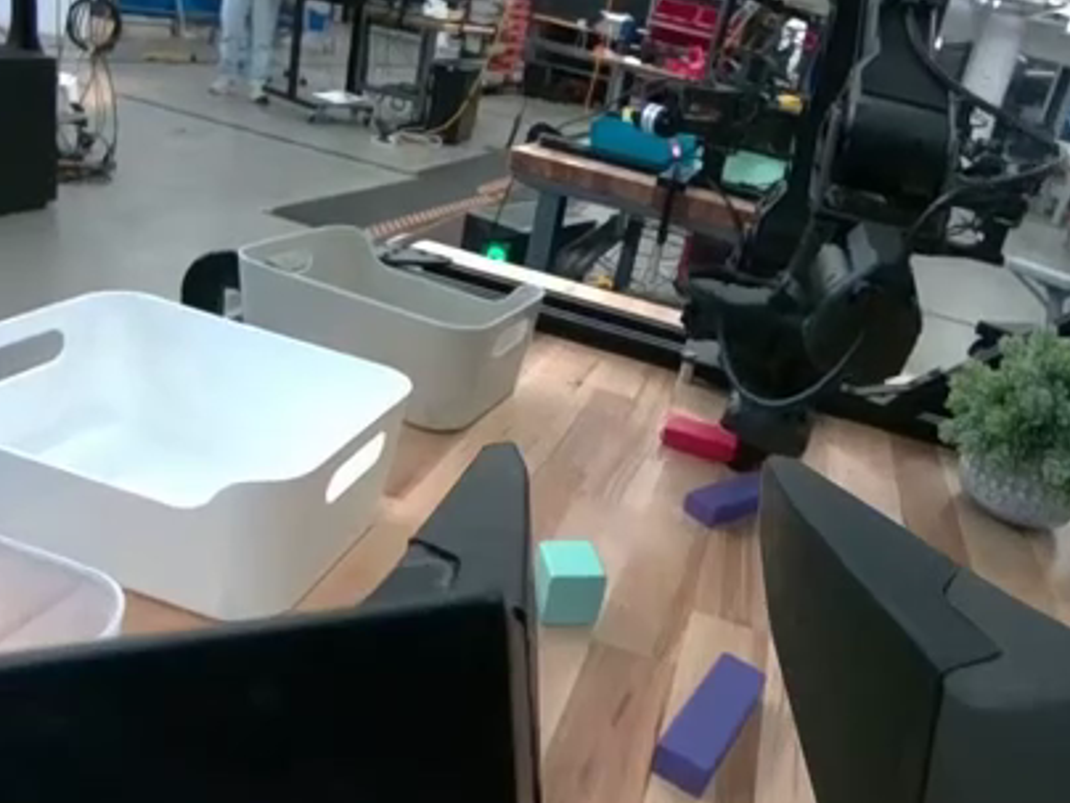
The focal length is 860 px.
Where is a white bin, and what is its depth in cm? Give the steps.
Pixel: (327, 295)
Edges: (243, 281), (518, 370)
Span in pixels = sqrt((518 - 243)**2 + (370 - 281)**2) = 289 px
Actual span ~ 20.0 cm
Depth = focal length * actual span / span in pixels = 860 * 20.0 / 289 = 59.5 cm
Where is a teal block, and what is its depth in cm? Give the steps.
Pixel: (568, 565)
Edges: (570, 541), (570, 624)
Span in pixels = 624 - 541 = 83 px
Actual span ~ 4.1 cm
Depth = focal length * actual span / span in pixels = 860 * 4.1 / 83 = 42.5 cm
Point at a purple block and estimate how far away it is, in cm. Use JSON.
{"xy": [711, 719], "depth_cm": 37.7}
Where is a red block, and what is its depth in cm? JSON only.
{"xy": [692, 435], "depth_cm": 64.7}
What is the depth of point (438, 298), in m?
0.697
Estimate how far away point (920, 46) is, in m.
0.551
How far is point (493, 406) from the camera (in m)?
0.640
